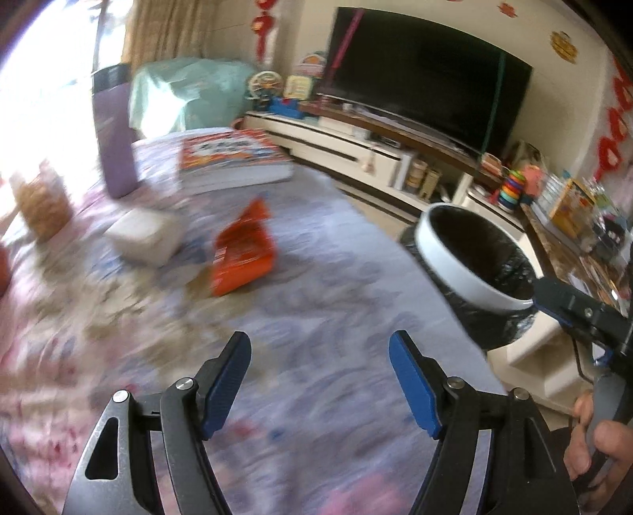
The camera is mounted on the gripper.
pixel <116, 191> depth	10 in.
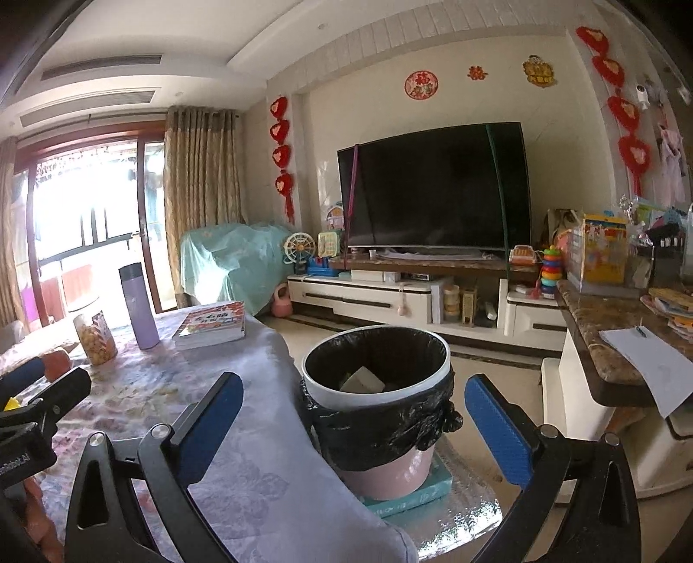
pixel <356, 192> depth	63 in.
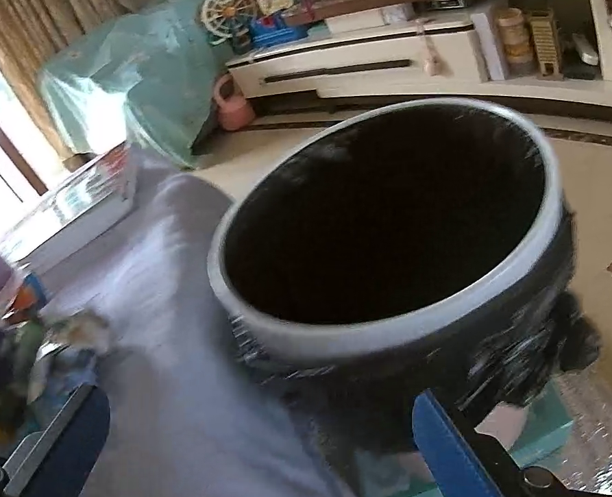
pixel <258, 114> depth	70 in.
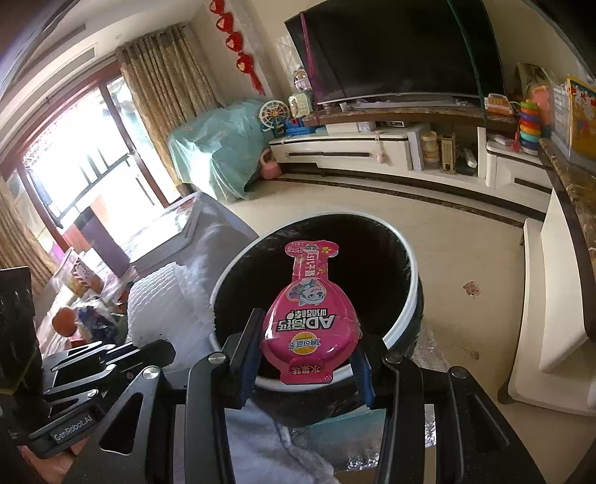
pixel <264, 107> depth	57 in.
